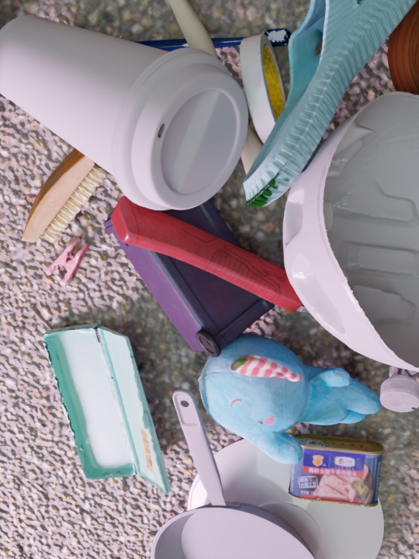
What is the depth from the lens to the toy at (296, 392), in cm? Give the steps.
Edge pixels: (235, 339), (360, 421)
True size across the line of sight ≈ 14.7 cm
Apparent size = sqrt((360 - 235)^2 + (421 - 339)^2) = 149 px
Focal length ≈ 710 px
Distance = focal length * true size / apparent size = 710 * 14.7 / 149 = 70.0 cm
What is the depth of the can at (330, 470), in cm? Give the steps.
Edge pixels: (291, 468), (379, 478)
True size across the line of sight ≈ 9.4 cm
Apparent size = sqrt((379 - 291)^2 + (478 - 468)^2) = 89 px
Distance = focal length * true size / apparent size = 710 * 9.4 / 89 = 75.0 cm
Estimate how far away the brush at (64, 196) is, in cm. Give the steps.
Edge pixels: (89, 159), (27, 242)
True size across the line of sight ≈ 10.3 cm
Apparent size = sqrt((89 - 27)^2 + (242 - 159)^2) = 104 px
Distance = focal length * true size / apparent size = 710 * 10.3 / 104 = 70.3 cm
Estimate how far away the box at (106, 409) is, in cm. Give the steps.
Edge pixels: (46, 333), (167, 493)
True size across the line of sight ≈ 21.9 cm
Apparent size = sqrt((167 - 46)^2 + (493 - 333)^2) = 201 px
Distance = focal length * true size / apparent size = 710 * 21.9 / 201 = 77.4 cm
